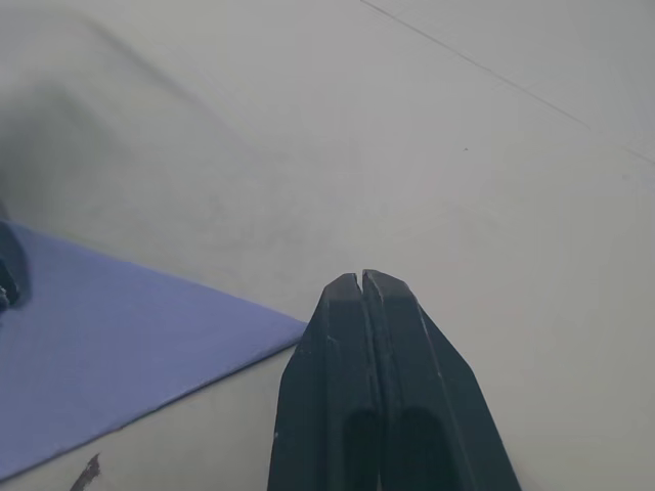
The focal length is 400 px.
In this image, the depth of point (34, 472) is roughly 0.088 m.
Between point (398, 352) and point (234, 283), the greater distance from the camera belongs to point (234, 283).
The distance between the lens and point (237, 238) is 0.125 m.
From point (398, 352) to point (181, 76) it is 0.164 m.
The distance from the camera to point (291, 247) is 0.125 m.
As the crow flies, point (237, 238) to point (218, 208) is 0.015 m.
